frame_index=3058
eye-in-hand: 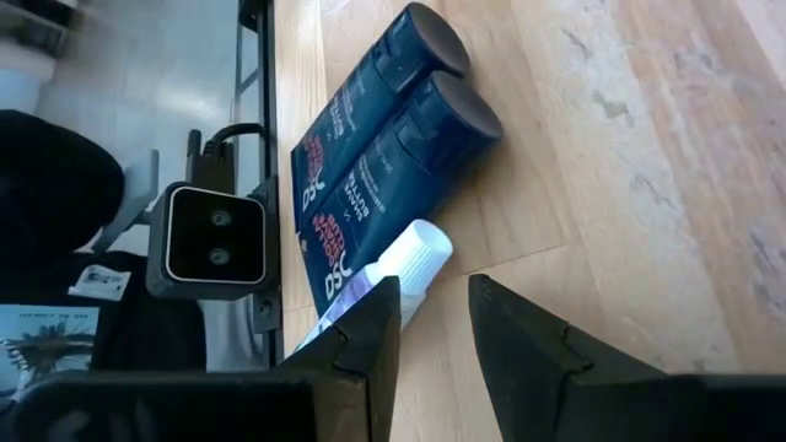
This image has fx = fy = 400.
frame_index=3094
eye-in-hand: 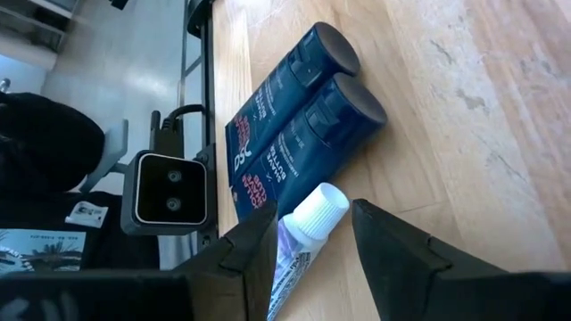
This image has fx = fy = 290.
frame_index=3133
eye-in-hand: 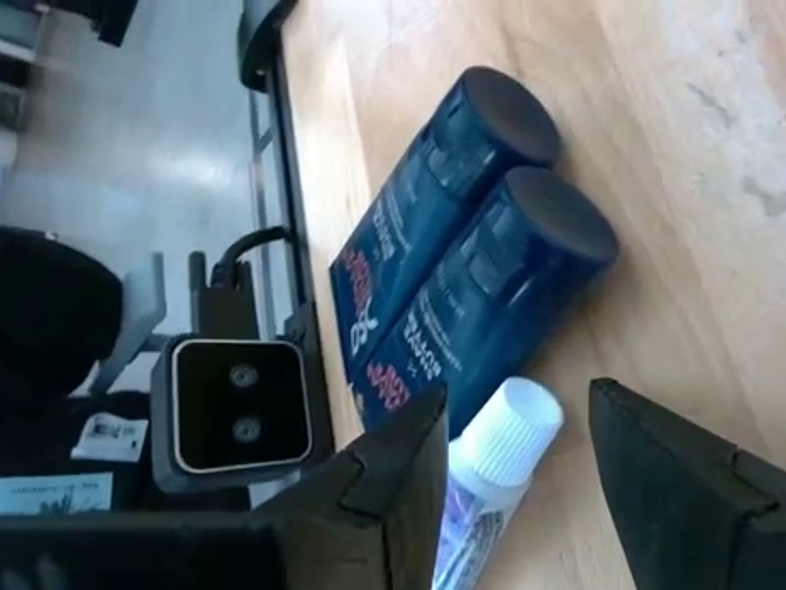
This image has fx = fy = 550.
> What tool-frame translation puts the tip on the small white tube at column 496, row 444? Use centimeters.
Left 0.4 cm / down 1.2 cm / forward 0.3 cm
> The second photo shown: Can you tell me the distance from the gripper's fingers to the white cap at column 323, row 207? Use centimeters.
0.5 cm
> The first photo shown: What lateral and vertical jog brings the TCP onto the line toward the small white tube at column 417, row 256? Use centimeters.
Left 0.4 cm / up 0.6 cm
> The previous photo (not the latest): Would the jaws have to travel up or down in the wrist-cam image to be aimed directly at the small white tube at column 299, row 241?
Down
